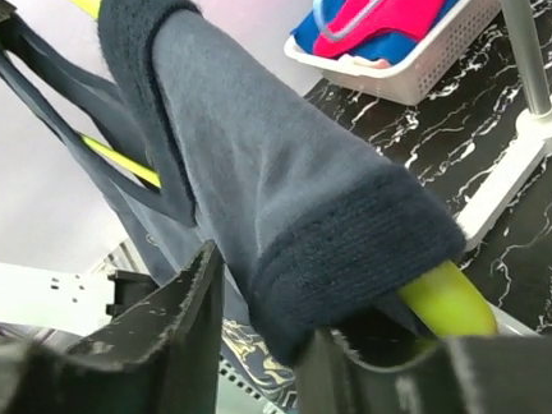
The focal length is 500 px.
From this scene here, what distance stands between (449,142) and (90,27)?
0.542m

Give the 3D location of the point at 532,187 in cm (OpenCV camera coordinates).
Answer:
(28.4, -2.2, 56.3)

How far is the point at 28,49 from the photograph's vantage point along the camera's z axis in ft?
0.888

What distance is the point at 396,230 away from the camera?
9.3cm

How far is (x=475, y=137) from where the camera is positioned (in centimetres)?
64.4

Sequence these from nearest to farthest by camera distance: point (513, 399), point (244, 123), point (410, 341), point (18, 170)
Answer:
point (513, 399)
point (410, 341)
point (244, 123)
point (18, 170)

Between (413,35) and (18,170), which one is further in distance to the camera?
(18,170)

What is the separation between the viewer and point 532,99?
0.548 meters

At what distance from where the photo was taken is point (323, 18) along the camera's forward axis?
0.805m

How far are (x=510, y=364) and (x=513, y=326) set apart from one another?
393 millimetres

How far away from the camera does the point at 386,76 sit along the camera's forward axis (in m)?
0.646

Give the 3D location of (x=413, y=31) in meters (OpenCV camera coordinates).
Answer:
(0.177, -0.226, 0.640)

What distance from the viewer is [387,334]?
8.1 cm

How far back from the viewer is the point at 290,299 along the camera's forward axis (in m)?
0.095

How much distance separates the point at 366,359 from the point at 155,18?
0.335 ft

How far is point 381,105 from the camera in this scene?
0.774 meters

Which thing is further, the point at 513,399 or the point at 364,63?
the point at 364,63

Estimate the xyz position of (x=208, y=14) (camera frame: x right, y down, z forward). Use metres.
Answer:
(-0.111, -0.318, 0.811)

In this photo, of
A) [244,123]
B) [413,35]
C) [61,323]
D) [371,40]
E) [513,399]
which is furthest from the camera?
[371,40]

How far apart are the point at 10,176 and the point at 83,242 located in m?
0.173

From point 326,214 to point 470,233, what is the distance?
1.650ft

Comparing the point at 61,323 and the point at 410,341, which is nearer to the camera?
the point at 410,341

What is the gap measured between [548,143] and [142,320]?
1.936ft
